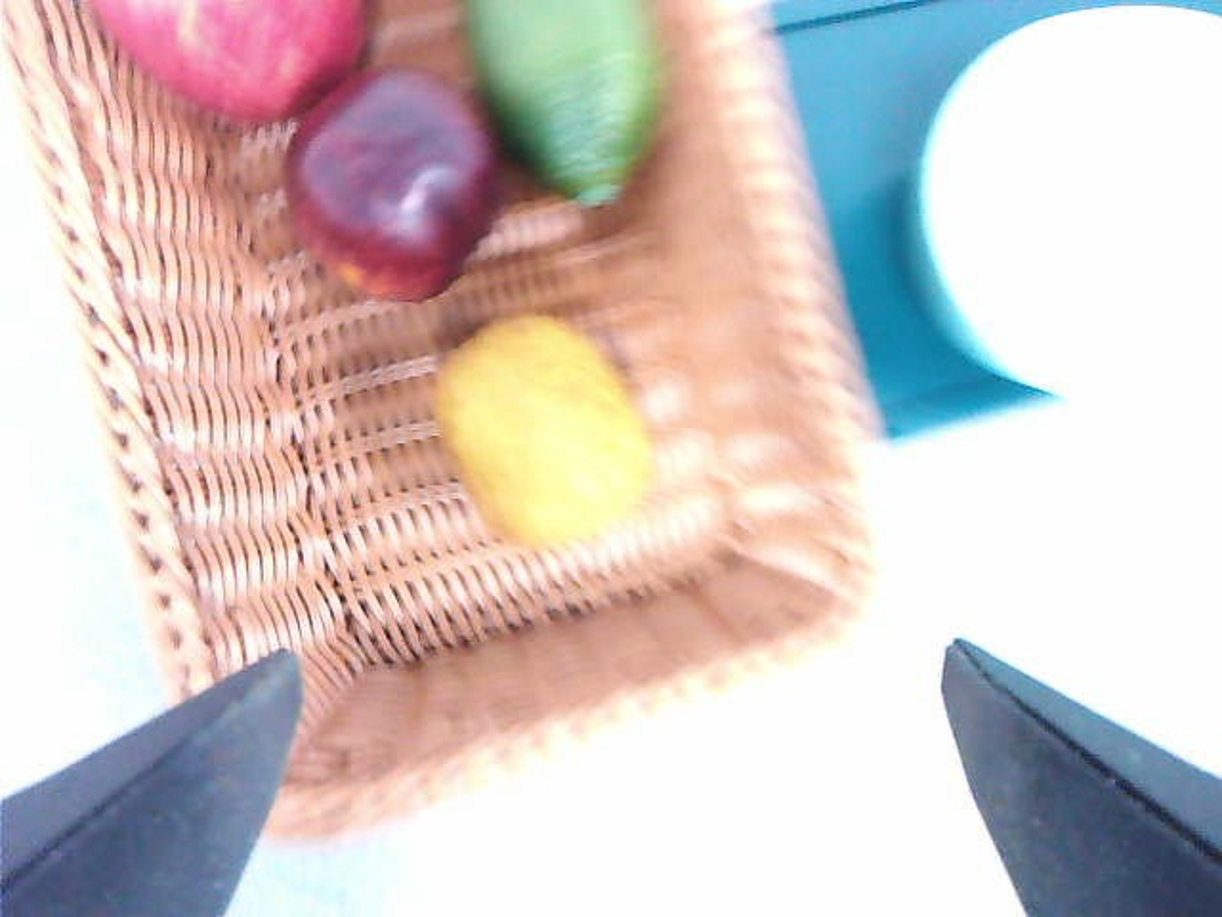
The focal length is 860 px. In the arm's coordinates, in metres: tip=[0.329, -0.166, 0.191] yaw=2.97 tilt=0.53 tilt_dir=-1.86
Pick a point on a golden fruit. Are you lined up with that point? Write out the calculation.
Golden fruit: pixel (545, 430)
Spot straight below the gripper: (598, 637)
Error right in the picture ≈ -0.016 m
Error up in the picture ≈ 0.057 m
Picture right, in the arm's axes = (cos(yaw), sin(yaw)) = (cos(2.97), sin(2.97)) = (-0.985, 0.171)
Picture up, in the arm's axes = (-sin(yaw), cos(yaw)) = (-0.171, -0.985)
Move = error right × picture right + error up × picture up = -0.016 × (-0.985, 0.171) + 0.057 × (-0.171, -0.985) = (0.006, -0.059) m
Target = tip + move = (0.329, -0.166) + (0.006, -0.059) = (0.335, -0.225) m
Length of the move = √(0.006² + (-0.059)²) = 0.059 m
Lined up (within 0.02 m)? 0.059 ≥ 0.02, so no
